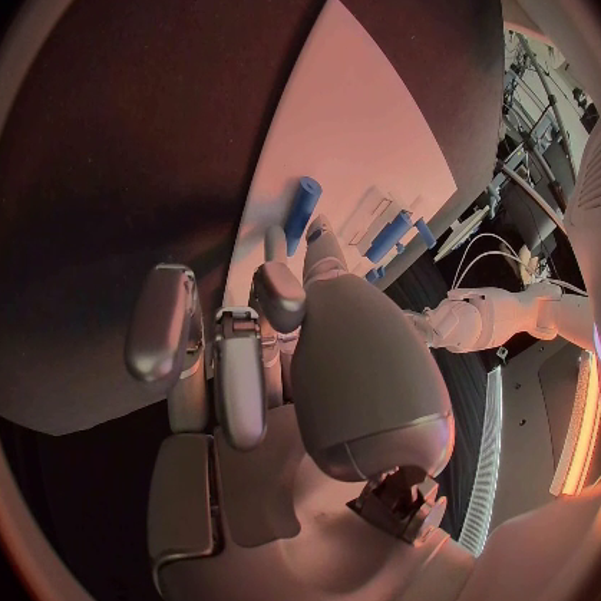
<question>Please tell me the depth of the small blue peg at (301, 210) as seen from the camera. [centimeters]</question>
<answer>Around 11.7 centimeters.</answer>
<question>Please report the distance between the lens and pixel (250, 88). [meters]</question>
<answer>Around 0.059 meters.</answer>
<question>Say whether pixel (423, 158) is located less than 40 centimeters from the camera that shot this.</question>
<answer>Yep.</answer>
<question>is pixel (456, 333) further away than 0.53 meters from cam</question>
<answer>Nope.</answer>
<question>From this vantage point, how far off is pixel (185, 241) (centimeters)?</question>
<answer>Around 10.4 centimeters.</answer>
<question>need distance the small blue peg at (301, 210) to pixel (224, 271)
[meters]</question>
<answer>Around 0.073 meters.</answer>
